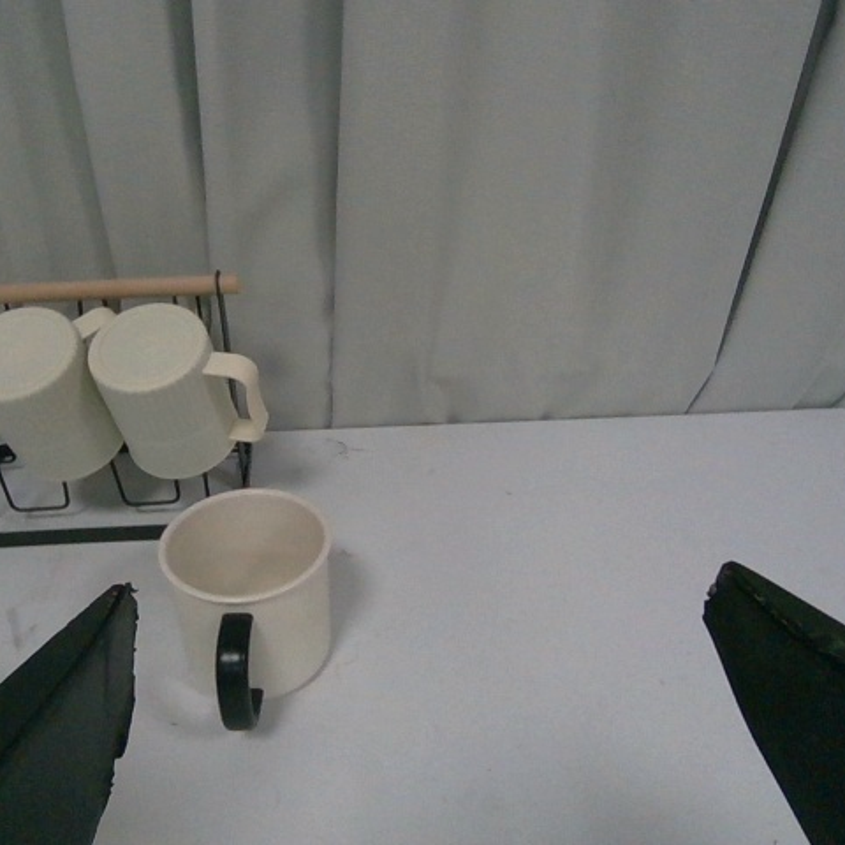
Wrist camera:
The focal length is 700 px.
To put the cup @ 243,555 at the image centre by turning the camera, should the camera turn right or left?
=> left
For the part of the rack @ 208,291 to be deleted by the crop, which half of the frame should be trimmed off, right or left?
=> left
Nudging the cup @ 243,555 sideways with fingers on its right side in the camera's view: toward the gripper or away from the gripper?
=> away from the gripper
